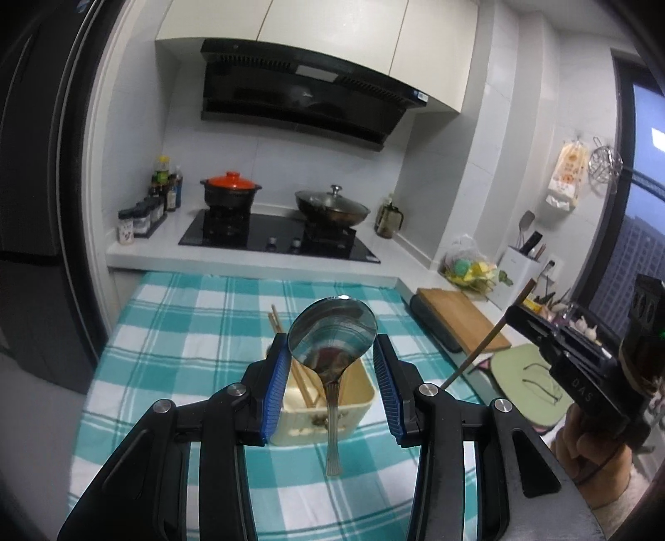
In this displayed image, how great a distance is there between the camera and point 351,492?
0.30 metres

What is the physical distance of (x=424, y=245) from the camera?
3.687 ft

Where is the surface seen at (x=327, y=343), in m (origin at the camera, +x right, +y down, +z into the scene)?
(-0.001, 0.029, 0.108)

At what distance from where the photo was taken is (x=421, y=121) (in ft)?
3.73

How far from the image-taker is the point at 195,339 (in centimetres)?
50.3

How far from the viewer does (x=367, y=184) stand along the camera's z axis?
1.33 metres

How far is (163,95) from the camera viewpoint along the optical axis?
0.72 metres

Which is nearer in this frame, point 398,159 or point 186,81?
point 186,81

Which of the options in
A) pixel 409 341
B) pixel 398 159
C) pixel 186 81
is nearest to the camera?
pixel 409 341

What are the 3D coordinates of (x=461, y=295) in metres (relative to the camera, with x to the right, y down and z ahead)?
(0.493, 0.073, 0.871)

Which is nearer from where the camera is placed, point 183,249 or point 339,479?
point 339,479

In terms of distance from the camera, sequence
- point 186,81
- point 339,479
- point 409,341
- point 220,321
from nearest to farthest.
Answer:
point 339,479 → point 220,321 → point 409,341 → point 186,81

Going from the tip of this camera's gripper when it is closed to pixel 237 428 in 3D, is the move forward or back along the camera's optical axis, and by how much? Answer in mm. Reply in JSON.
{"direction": "back", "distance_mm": 67}

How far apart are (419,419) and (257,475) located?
0.37m

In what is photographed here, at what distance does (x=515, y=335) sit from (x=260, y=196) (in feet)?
4.22

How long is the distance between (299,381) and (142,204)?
832 millimetres

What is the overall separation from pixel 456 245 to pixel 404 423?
110.6cm

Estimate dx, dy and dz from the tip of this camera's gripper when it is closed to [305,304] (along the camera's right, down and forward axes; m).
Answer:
(-0.072, 0.047, 0.604)

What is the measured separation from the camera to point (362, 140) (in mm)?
1194

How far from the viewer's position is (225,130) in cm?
99.7

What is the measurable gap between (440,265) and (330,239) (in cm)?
50.6

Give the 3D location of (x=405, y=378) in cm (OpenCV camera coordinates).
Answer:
(2.7, 3.6, 8.4)

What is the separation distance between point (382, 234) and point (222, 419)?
53.46 inches

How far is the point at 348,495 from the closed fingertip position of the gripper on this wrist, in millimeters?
347

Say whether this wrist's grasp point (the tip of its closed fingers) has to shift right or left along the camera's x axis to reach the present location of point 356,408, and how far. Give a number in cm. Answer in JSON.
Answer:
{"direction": "right", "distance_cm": 3.7}

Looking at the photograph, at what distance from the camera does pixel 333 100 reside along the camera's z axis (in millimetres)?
908
